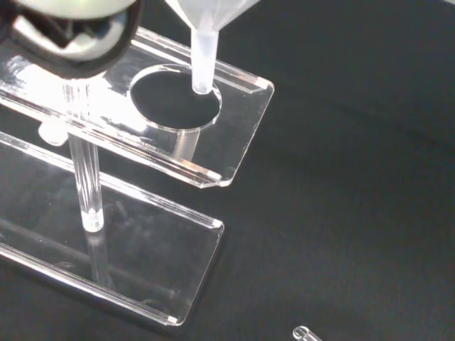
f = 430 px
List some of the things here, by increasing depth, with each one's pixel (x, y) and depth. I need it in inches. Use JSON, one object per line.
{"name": "clear acrylic rod", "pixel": [84, 154], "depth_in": 10.8}
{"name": "clear acrylic rack", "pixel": [152, 255], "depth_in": 14.0}

